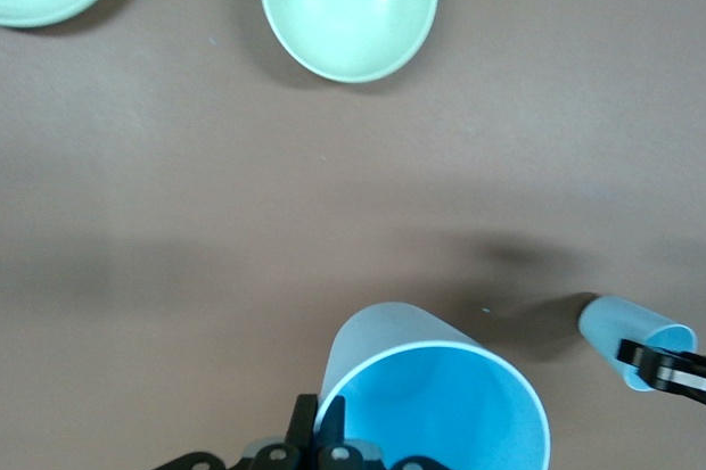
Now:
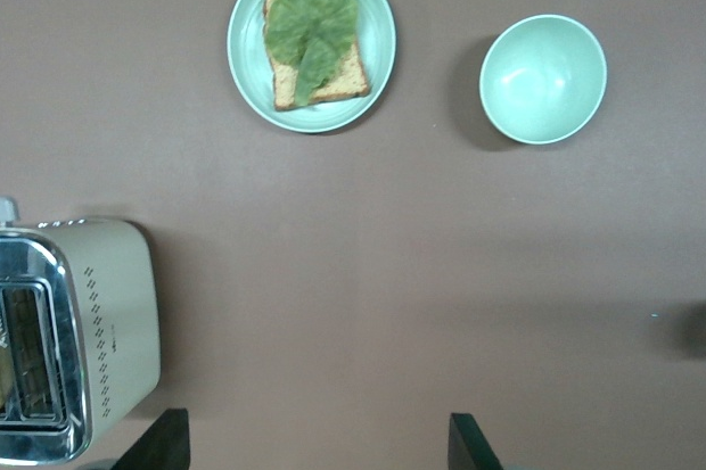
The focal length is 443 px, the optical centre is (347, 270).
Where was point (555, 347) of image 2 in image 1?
hidden
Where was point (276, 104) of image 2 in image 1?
out of view
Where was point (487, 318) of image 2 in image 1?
[289, 309]
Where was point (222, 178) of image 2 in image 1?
out of view
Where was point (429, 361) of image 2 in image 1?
[215, 361]
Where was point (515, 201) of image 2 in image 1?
[324, 160]
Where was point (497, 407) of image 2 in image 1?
hidden
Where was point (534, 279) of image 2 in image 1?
[348, 262]
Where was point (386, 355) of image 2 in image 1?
[156, 355]
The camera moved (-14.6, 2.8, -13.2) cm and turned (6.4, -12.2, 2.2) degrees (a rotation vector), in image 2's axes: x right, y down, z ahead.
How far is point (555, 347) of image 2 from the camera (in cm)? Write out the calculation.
Same point in image 1: hidden, so can't triangulate
Depth ≈ 58.6 cm
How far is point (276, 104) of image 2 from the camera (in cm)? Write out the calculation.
Same point in image 1: out of view, so can't triangulate
Depth ≈ 53.4 cm
